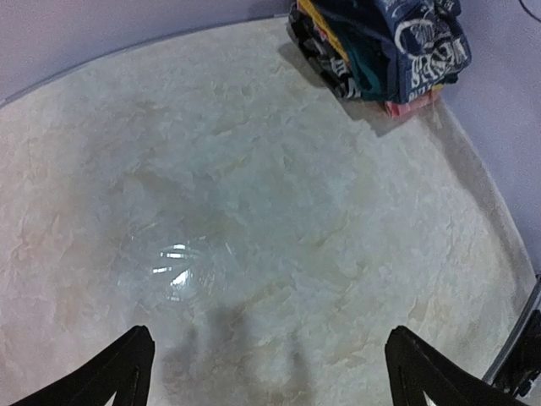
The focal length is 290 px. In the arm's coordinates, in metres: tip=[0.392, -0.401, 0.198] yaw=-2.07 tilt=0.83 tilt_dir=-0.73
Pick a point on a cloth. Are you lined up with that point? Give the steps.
Cloth: at (319, 54)
Where the gripper would land if it went straight down: (221, 318)
Offset right in the image ~ 0.121 m
Offset up in the image ~ 0.368 m
Image right, in the arm's axes = (cos(yaw), sin(yaw)) = (cos(-2.07), sin(-2.07)) = (-0.479, -0.878)
Image up, in the arm's axes = (-sin(yaw), cos(yaw)) = (0.878, -0.479)
Move = offset right * image right + offset up * image up = 0.121 * (-0.479, -0.878) + 0.368 * (0.878, -0.479) = (0.265, -0.283) m
Goal = tip + move = (0.392, -0.401) + (0.265, -0.283) = (0.657, -0.684) m
Length of the move = sqrt(0.265**2 + (-0.283)**2) = 0.388 m
Lined up (within 0.02 m)? 0.388 >= 0.02, so no
